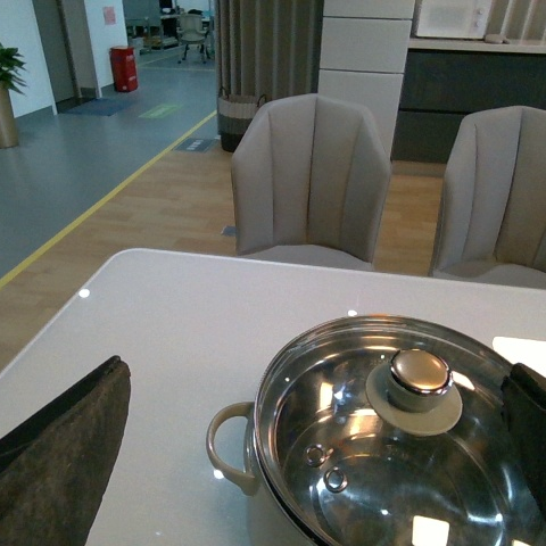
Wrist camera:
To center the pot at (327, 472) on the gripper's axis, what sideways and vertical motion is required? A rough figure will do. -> Right: 4 centimeters; down: 27 centimeters.
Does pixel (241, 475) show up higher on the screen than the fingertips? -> No.
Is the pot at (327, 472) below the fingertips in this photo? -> Yes.
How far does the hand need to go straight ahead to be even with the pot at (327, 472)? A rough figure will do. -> 18 centimeters.
